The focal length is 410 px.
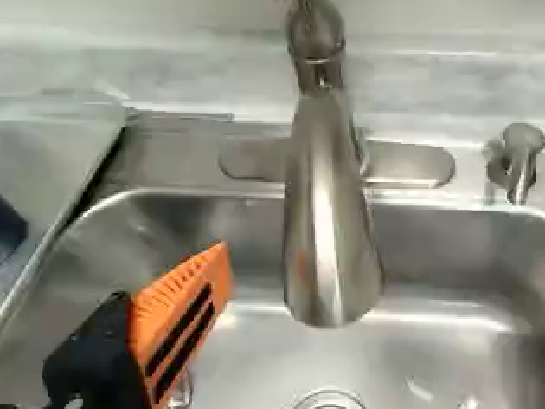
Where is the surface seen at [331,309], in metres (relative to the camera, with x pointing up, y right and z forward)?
(-0.049, 0.028, 0.203)

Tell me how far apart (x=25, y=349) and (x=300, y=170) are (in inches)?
15.64

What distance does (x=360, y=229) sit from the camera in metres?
0.204

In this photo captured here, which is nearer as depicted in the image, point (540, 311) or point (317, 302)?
point (317, 302)

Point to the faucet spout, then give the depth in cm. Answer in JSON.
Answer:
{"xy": [327, 227], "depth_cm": 20.2}

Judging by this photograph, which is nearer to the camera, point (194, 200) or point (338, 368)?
point (194, 200)

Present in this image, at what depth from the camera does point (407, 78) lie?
433mm

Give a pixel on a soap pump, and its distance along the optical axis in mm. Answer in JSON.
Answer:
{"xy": [519, 158], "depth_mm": 364}

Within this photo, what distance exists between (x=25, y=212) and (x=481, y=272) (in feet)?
1.662

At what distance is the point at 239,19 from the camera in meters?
0.460

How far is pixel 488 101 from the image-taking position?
423 mm

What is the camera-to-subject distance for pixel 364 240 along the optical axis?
20.5cm

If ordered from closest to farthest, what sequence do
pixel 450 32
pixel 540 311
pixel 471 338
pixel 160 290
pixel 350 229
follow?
pixel 160 290
pixel 350 229
pixel 450 32
pixel 540 311
pixel 471 338

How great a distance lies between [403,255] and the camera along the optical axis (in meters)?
0.492

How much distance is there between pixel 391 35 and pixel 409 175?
0.154m

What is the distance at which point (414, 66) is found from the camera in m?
0.418

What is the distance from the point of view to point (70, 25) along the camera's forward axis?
527 millimetres

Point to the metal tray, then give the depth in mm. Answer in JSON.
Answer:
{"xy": [37, 148], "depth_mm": 568}

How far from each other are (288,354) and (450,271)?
0.771ft

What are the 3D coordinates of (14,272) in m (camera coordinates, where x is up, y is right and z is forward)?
(-0.060, -0.231, 0.475)
